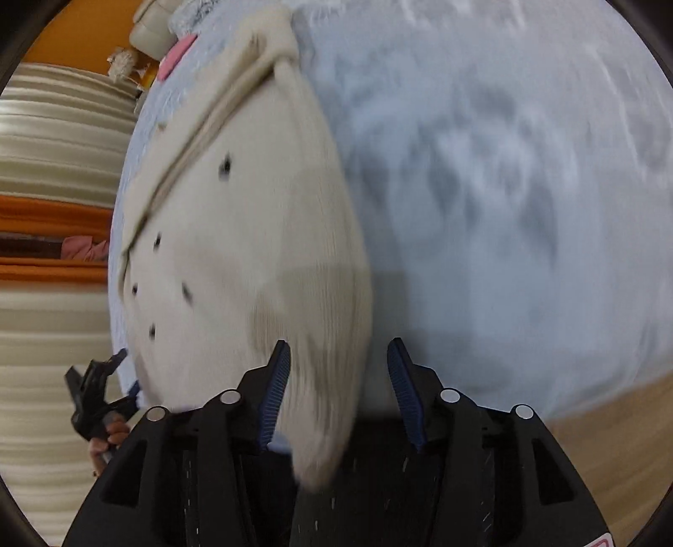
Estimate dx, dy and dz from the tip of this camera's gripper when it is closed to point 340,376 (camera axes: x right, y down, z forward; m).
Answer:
(0.001, 0.017, 0.013)

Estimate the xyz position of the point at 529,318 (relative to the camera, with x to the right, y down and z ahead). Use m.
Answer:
(0.092, 0.017, 0.100)

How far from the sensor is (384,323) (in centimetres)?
14.0

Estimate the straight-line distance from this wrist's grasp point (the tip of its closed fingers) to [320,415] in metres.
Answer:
0.050

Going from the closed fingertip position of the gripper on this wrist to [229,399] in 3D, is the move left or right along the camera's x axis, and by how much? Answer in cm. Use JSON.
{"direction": "left", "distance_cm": 3.7}

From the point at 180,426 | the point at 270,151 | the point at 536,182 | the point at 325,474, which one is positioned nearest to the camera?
the point at 180,426

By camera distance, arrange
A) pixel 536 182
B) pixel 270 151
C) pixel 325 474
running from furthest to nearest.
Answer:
pixel 270 151 > pixel 325 474 > pixel 536 182

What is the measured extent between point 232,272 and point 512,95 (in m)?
0.240

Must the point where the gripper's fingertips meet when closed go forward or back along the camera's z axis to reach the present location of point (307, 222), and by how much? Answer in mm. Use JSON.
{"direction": "forward", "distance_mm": 29}

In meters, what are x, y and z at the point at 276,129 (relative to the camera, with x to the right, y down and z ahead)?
(-0.049, -0.123, 0.179)

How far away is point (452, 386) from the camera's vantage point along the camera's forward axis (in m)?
0.118

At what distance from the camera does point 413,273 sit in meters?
0.134

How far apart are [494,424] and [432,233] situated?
0.316 feet

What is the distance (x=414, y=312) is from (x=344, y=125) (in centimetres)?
13.5

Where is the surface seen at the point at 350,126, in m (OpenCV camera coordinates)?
(0.009, -0.109, 0.158)

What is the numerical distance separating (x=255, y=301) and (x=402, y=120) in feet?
0.525

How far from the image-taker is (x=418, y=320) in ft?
0.429

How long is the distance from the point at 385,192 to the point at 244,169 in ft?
0.421

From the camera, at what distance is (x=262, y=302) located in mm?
179

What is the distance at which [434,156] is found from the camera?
128 millimetres

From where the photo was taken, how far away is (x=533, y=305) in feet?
0.324

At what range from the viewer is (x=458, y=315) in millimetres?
120

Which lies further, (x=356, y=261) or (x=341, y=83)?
(x=341, y=83)

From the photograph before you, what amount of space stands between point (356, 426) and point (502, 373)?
90mm

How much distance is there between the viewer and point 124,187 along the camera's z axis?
61.0 cm

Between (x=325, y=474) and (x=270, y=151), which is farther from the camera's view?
(x=270, y=151)

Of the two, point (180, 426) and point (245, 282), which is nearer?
point (180, 426)
